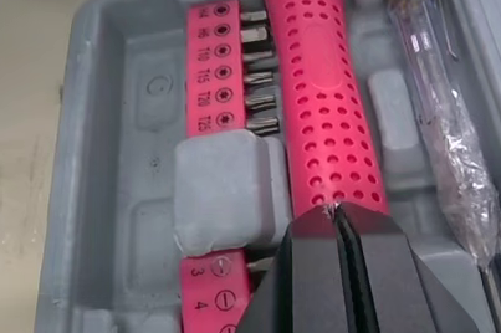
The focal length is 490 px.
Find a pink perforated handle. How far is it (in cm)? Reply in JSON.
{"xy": [335, 167], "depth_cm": 11.7}
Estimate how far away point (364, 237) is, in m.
0.079
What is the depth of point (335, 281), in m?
0.068
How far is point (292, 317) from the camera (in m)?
0.063
